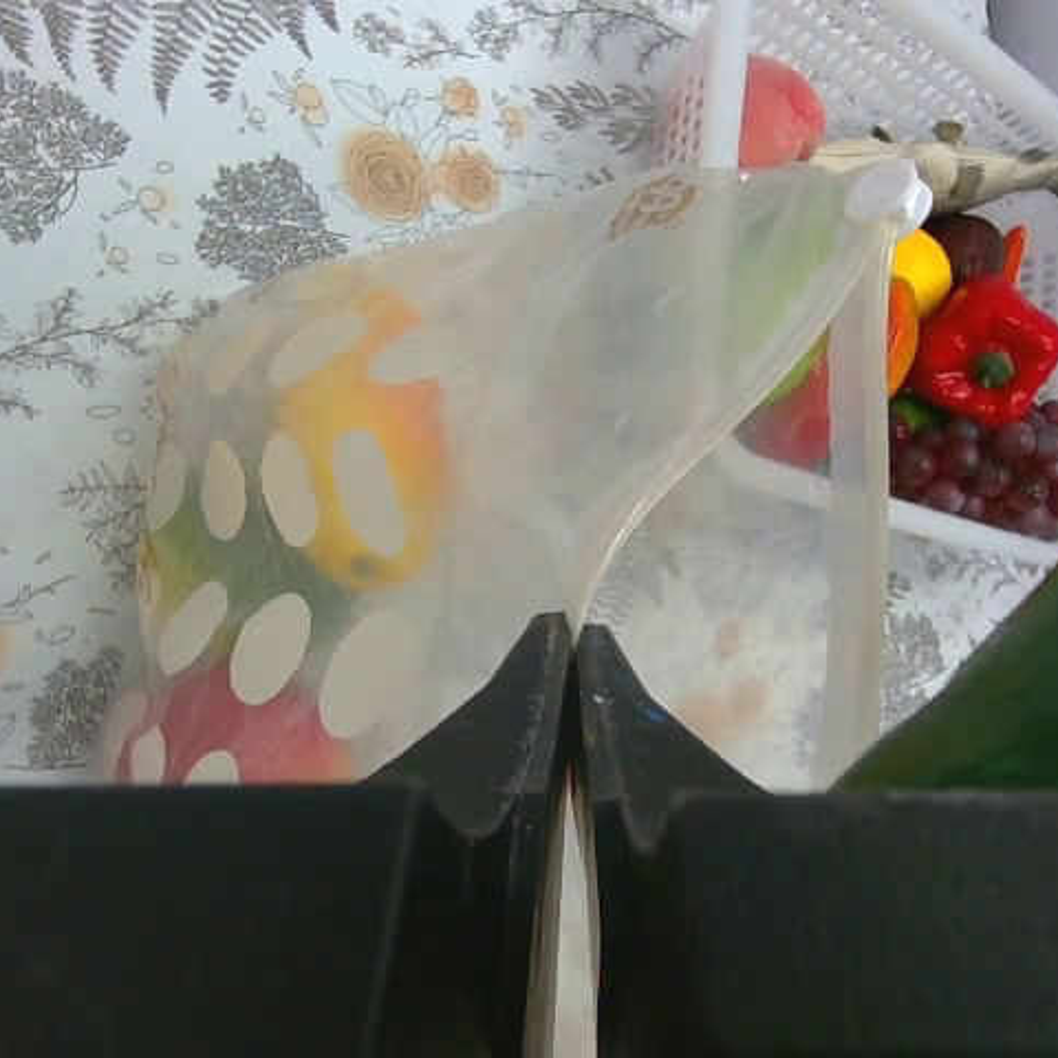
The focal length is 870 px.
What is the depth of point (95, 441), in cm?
31.1
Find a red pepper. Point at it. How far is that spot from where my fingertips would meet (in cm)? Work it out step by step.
Where the fingertips would meet: pixel (572, 641), depth ≈ 14.9 cm
Red pepper: pixel (990, 347), depth ≈ 45.4 cm
Forward = object depth - fingertip depth = 45.4 - 14.9 = 30.5 cm
Right of the fingertips ≈ 21.8 cm
Down from the fingertips ≈ -11.8 cm
Total distance = √(forward² + right² + down²) = √(30.5² + 21.8² + (-11.8)²) = 39.3 cm
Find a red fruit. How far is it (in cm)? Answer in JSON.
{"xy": [785, 120], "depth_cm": 40.5}
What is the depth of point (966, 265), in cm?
50.9
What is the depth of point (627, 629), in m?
0.442
